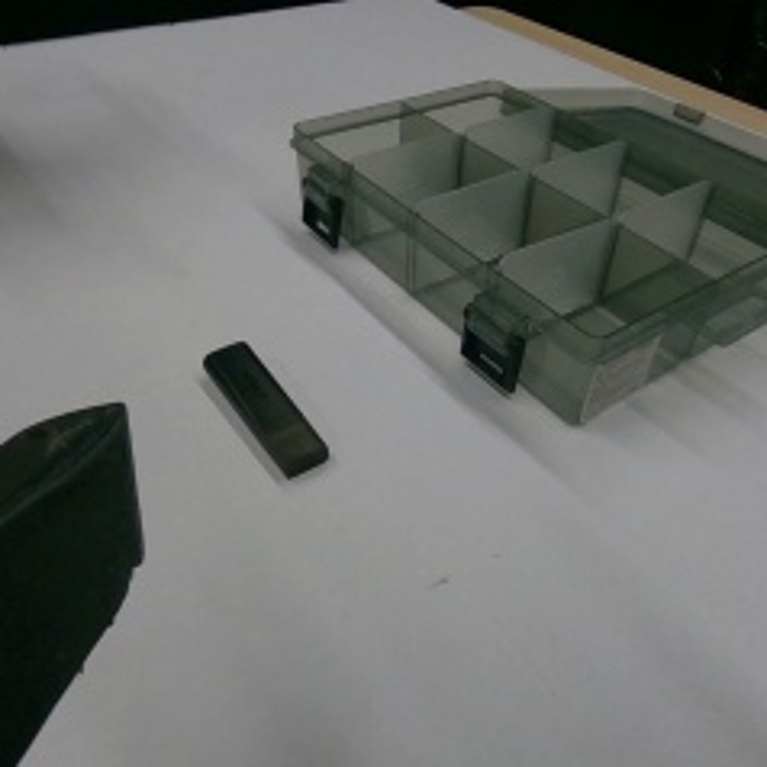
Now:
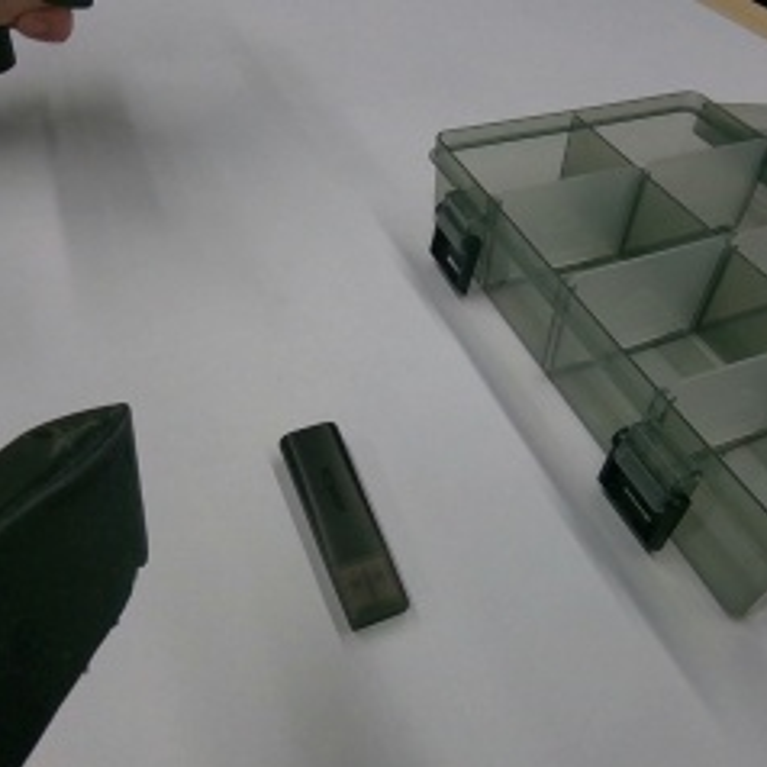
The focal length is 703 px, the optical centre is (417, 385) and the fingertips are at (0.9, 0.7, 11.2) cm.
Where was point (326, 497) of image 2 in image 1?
[250, 391]
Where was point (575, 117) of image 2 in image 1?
[403, 106]
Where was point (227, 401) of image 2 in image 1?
[150, 346]
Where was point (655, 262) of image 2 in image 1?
[477, 191]
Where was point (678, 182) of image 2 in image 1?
[489, 139]
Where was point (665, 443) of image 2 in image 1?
[501, 303]
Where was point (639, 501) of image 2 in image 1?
[492, 358]
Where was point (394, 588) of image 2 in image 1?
[315, 442]
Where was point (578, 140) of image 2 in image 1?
[409, 122]
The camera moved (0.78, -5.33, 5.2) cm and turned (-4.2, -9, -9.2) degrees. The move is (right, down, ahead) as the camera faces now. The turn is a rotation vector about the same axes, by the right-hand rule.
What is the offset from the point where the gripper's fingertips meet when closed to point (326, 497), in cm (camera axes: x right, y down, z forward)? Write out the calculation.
Same point in image 1: (250, 391)
Lens distortion: small
With the camera's turn undone = (250, 391) rotated by (4.2, 9, 9.2) degrees = (368, 322)
Disparity in y = 322 - 497 = -175 px
Pixels from centre = 322 - 385 = -63 px
Depth = (focal length · move down - pixels from centre · move ahead) / disparity = (703 · (-5.33) - (-63) · 5.2) / (-175) = (-3746.99 - (-327.6)) / (-175) = -3419.39 / (-175) = 19.5 cm
Right of the camera = (x - centre x) · depth / focal length = (326 - 417) · 19.5 / 703 = -2.5 cm
Down from the camera = (y - centre y) · depth / focal length = (497 - 385) · 19.5 / 703 = 3.1 cm
From the fingertips = (right, down, depth) - fingertips = (-2.5, 3.1, 19.5) - (0.9, 0.7, 11.2) = (-3.4, 2.4, 8.3) cm
Is that point where the fingertips would close? no
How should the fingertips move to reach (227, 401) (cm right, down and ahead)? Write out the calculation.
Same point in image 1: (150, 346)
Lens distortion: small
With the camera's turn undone = (150, 346) rotated by (4.2, 9, 9.2) degrees = (281, 265)
Disparity in y = 265 - 401 = -136 px
Pixels from centre = 265 - 385 = -120 px
Depth = (focal length · move down - pixels from centre · move ahead) / disparity = (703 · (-5.33) - (-120) · 5.2) / (-136) = (-3746.99 - (-624)) / (-136) = -3122.99 / (-136) = 23.0 cm
Right of the camera = (x - centre x) · depth / focal length = (227 - 417) · 23.0 / 703 = -6.2 cm
Down from the camera = (y - centre y) · depth / focal length = (401 - 385) · 23.0 / 703 = 0.5 cm
From the fingertips = (right, down, depth) - fingertips = (-6.2, 0.5, 23.0) - (0.9, 0.7, 11.2) = (-7.1, -0.2, 11.8) cm
Is that point where the fingertips would close? no
